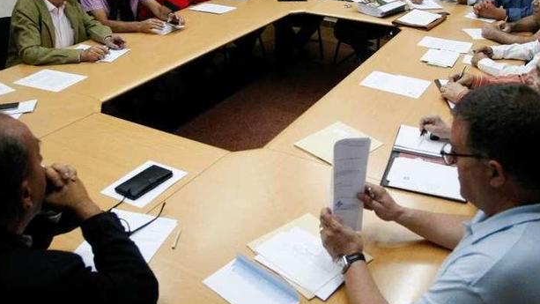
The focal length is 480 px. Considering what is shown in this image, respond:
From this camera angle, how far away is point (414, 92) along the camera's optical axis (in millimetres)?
2328

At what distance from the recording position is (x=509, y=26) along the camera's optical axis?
3188 mm

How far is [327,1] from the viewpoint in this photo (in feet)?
13.1

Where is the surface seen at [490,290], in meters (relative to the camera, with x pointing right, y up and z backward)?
(0.39, -0.25, -0.84)

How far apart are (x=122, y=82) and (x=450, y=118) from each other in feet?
5.25

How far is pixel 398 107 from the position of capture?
217cm

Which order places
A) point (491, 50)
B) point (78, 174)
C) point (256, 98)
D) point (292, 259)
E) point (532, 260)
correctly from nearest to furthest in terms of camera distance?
1. point (532, 260)
2. point (292, 259)
3. point (78, 174)
4. point (491, 50)
5. point (256, 98)

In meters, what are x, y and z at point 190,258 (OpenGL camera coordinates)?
(-0.21, -0.28, -1.30)

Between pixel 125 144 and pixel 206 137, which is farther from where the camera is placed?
pixel 206 137

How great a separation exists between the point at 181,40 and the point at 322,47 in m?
2.60

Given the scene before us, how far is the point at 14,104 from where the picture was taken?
217 cm

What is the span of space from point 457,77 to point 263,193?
1.40 m

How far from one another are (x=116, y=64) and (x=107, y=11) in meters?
0.89

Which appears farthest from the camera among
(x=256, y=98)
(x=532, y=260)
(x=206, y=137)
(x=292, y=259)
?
(x=256, y=98)

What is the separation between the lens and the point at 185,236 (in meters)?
1.39

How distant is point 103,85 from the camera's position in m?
2.41

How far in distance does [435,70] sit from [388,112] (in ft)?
2.31

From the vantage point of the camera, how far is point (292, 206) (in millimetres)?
1500

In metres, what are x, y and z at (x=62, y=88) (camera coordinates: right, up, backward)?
(-1.01, 0.31, -2.36)

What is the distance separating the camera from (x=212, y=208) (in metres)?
1.50

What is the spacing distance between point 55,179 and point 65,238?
0.71ft

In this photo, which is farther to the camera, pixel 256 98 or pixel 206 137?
pixel 256 98

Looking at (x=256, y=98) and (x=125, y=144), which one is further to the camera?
(x=256, y=98)
